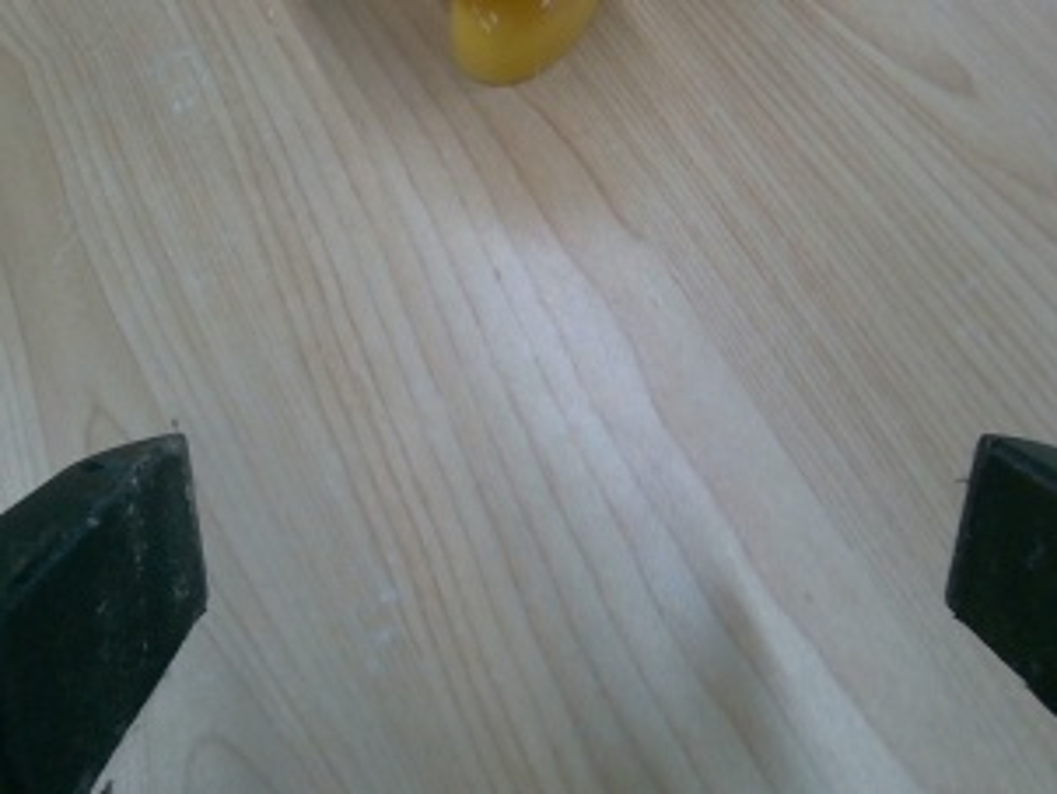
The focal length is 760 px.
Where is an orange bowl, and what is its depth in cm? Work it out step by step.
Location: (523, 40)
Edges: (453, 43), (575, 43)
Apparent size = 575 - 453 = 122 px
Real size ≈ 3.1 cm
Depth = focal length × real size / apparent size = 760 × 3.1 / 122 = 19.3 cm
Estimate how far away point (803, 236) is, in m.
0.18
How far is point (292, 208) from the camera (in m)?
0.18
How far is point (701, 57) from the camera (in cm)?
19.4
